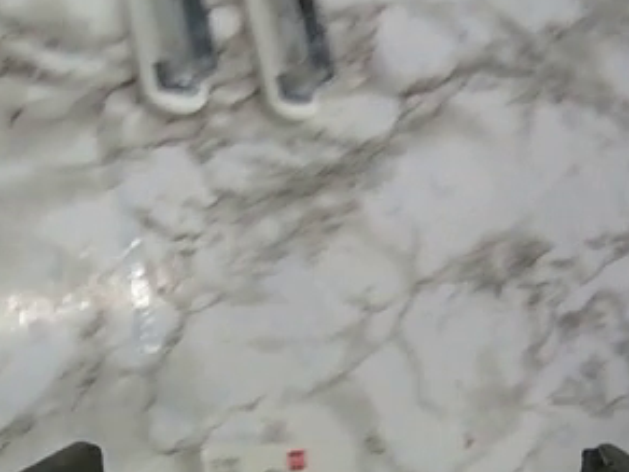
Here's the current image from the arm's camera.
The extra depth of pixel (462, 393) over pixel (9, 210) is 5.1 inches.
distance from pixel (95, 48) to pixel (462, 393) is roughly 9.9 inches
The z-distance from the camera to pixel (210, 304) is 14.5 inches.
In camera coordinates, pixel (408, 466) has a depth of 16.5 inches.
